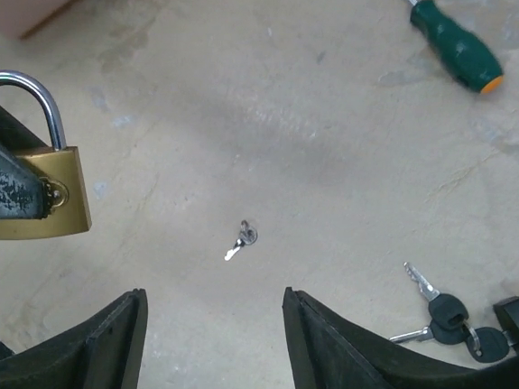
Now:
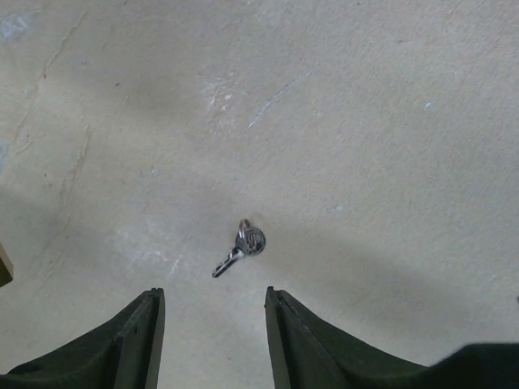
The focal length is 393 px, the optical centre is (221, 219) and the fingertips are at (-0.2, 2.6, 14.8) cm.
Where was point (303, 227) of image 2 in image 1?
[278, 225]
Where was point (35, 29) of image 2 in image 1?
[133, 122]
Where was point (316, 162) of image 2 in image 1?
[285, 189]
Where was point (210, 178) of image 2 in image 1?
[226, 199]
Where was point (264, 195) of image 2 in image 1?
[256, 208]
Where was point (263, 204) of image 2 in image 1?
[255, 213]
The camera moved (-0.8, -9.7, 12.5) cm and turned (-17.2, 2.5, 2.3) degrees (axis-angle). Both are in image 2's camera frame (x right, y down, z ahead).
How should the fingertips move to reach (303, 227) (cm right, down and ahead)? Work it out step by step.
In image 1: (278, 225)
Lens distortion: small
Without the rotation = (278, 225) rotated by (17.2, -2.5, -2.3) degrees = (260, 102)
Shift in y = 102 - 227 = -125 px
Pixels from centre = 102 - 219 = -117 px
Depth = (focal length * move down - pixels from centre * move ahead) / shift = (393 * (-9.7) - (-117) * 12.5) / (-125) = (-3812.1 - (-1462.5)) / (-125) = -2349.6 / (-125) = 18.8 cm
Right of the camera = (x - centre x) * depth / focal length = (303 - 221) * 18.8 / 393 = 3.9 cm
Down from the camera = (y - centre y) * depth / focal length = (227 - 219) * 18.8 / 393 = 0.4 cm
Offset = (right, down, depth) - fingertips = (3.9, 0.4, 18.8) - (-0.2, 2.6, 14.8) = (4.1, -2.2, 4.0) cm
Between the fingers? no
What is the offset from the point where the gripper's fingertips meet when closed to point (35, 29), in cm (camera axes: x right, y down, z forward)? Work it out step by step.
In image 1: (133, 122)
Lens distortion: small
Without the rotation = (133, 122) rotated by (17.2, -2.5, -2.3) degrees = (95, -15)
Shift in x = 95 - 35 = 60 px
Pixels from centre = 95 - 221 = -126 px
Depth = (focal length * move right - pixels from centre * move ahead) / shift = (393 * (-0.8) - (-126) * 12.5) / 60 = (-314.4 - (-1575)) / 60 = 1260.6 / 60 = 21.0 cm
Right of the camera ≈ -10.0 cm
Down from the camera ≈ -10.3 cm
Offset = (right, down, depth) - fingertips = (-10.0, -10.3, 21.0) - (-0.2, 2.6, 14.8) = (-9.8, -12.9, 6.2) cm
Between the fingers? no
